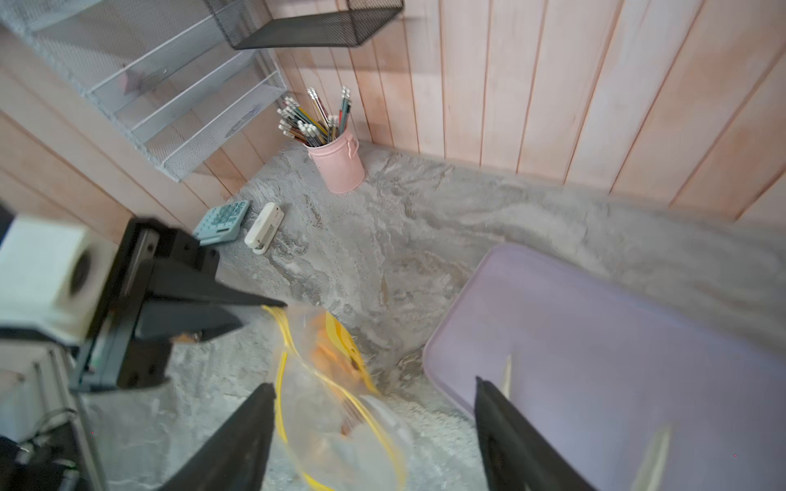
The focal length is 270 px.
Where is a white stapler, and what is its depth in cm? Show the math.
Pixel: (260, 234)
Opposite edges: (252, 249), (279, 206)
Apparent span = √((279 − 252)² + (249 − 206)²) = 51 px
True span ≈ 10.4 cm
Depth = focal length × true span ÷ apparent span = 270 × 10.4 ÷ 51 = 55.1 cm
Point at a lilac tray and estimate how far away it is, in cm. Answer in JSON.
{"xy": [620, 369], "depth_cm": 29.8}
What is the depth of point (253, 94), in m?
0.675
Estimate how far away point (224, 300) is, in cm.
17.8
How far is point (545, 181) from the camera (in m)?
0.471
